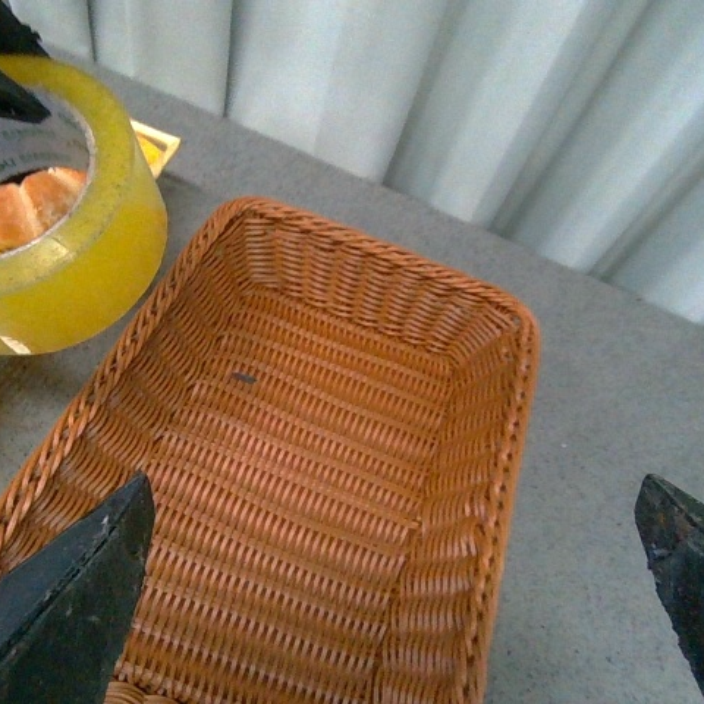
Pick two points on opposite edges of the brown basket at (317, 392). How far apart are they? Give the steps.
Physical size ≈ 24.1 cm
Edge pixels: (68, 409), (501, 559)
Apparent size = sqrt((501 - 68)^2 + (559 - 409)^2) = 458 px
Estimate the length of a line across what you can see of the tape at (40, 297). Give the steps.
Physical size ≈ 11.5 cm
Edge pixels: (16, 57), (16, 352)
Apparent size = 352 - 57 = 295 px
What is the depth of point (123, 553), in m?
0.09
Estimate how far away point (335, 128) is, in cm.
54.3
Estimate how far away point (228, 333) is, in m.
0.42
